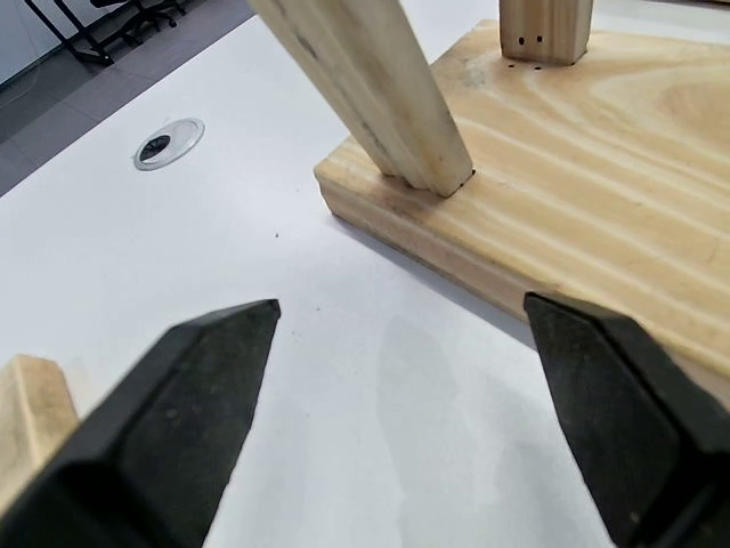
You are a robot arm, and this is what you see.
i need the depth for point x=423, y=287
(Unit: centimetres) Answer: It's roughly 15.1 centimetres from the lens.
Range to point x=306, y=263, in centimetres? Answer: The camera is 17.5 centimetres from point x=306, y=263.
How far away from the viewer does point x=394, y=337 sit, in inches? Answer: That's 5.6 inches.
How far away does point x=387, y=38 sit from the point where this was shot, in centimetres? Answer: 8.9 centimetres or so.
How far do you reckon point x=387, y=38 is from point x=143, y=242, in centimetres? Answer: Somewhere around 20.0 centimetres.
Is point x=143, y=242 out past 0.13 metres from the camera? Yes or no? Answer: yes
